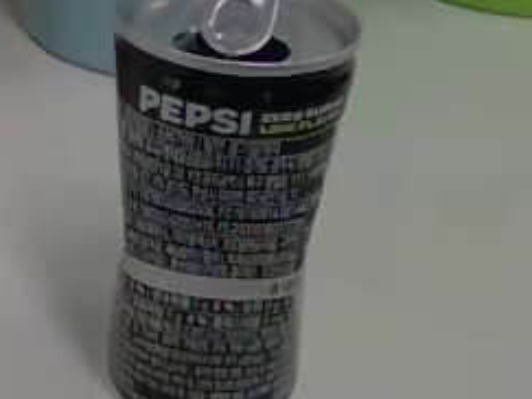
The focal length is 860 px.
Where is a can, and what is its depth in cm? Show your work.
Position in the image: (228, 194)
Edge pixels: (120, 180), (317, 213)
Size in pixels = sqrt((317 - 120)**2 + (213 - 180)**2) = 200 px
True size ~ 4.3 cm
Distance = focal length * true size / size in pixels = 860 * 4.3 / 200 = 18.5 cm
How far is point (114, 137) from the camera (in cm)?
34.0
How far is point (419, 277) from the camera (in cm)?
27.5
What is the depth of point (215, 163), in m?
0.170
